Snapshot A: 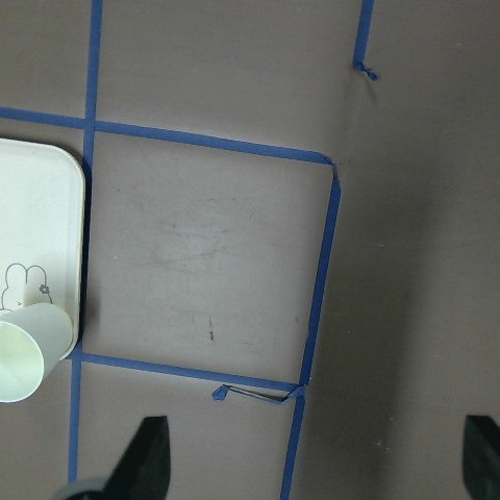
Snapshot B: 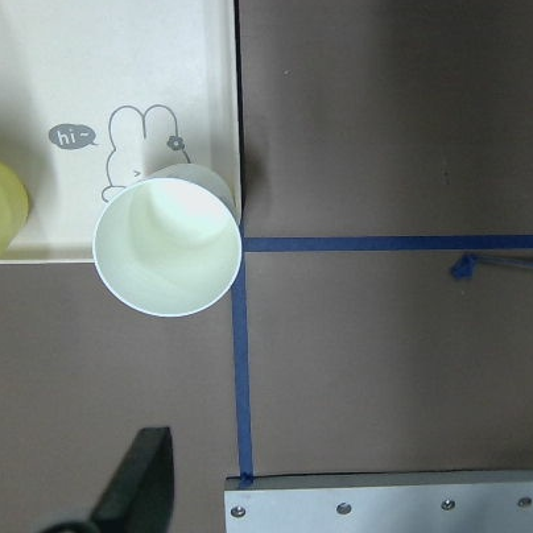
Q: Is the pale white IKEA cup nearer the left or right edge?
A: left
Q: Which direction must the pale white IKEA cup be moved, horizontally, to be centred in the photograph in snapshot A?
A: right
